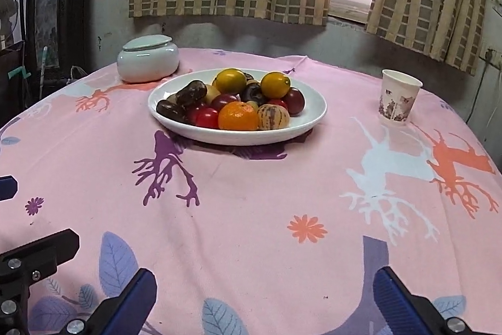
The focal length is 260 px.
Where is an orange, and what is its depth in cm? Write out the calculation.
Position in the image: (238, 116)
Opposite edges: (218, 116), (258, 116)
Apparent span = 258 − 218 = 40 px
Physical span ≈ 4.4 cm
Distance from the camera = focal length × physical span ÷ apparent span = 260 × 4.4 ÷ 40 = 28.6 cm
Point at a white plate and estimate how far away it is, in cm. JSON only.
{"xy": [247, 137], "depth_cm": 26.9}
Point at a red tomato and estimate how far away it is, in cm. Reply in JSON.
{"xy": [206, 116], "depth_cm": 29.6}
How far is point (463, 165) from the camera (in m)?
0.311
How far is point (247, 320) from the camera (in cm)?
15.8
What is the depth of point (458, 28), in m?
0.594
